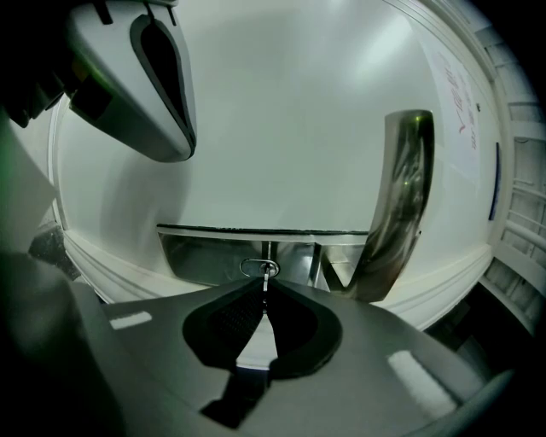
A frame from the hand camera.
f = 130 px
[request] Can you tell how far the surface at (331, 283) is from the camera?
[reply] Looks like 117 millimetres.
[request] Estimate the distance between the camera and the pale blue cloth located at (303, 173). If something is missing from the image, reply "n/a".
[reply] n/a
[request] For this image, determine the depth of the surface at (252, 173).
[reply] Its depth is about 111 millimetres.
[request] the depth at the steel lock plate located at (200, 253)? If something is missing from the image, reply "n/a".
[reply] Roughly 126 millimetres from the viewpoint.
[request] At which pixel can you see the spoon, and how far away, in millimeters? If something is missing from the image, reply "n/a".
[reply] n/a
